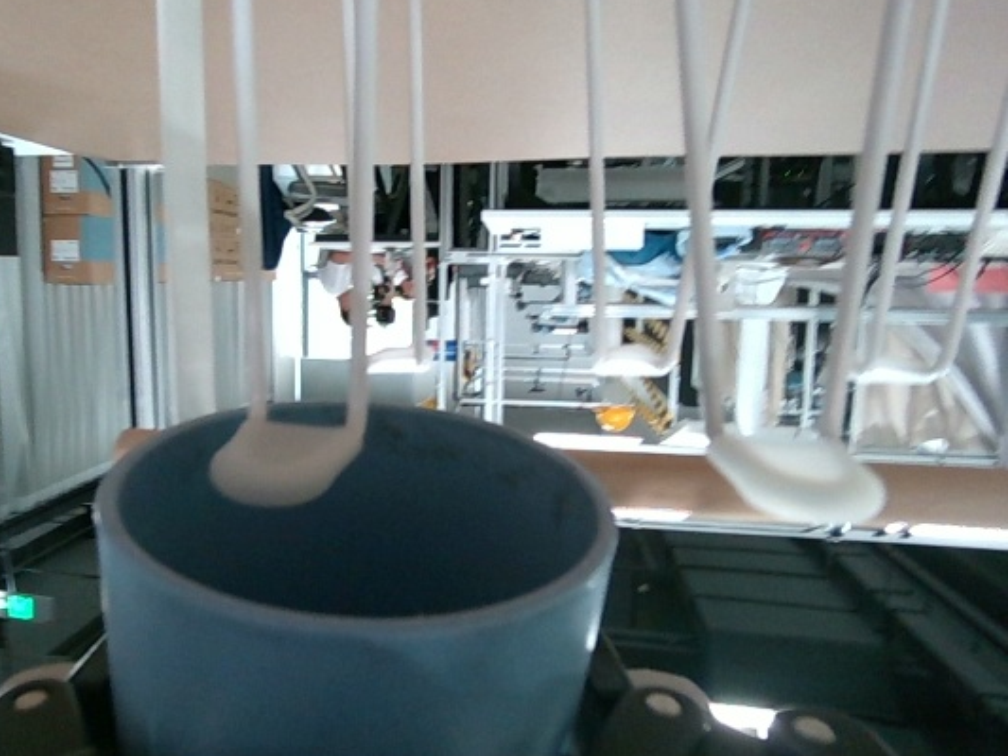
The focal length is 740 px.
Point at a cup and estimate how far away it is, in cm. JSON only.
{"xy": [354, 639], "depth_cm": 7.7}
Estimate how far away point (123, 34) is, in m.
0.40
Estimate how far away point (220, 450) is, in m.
0.13
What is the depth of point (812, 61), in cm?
43.7
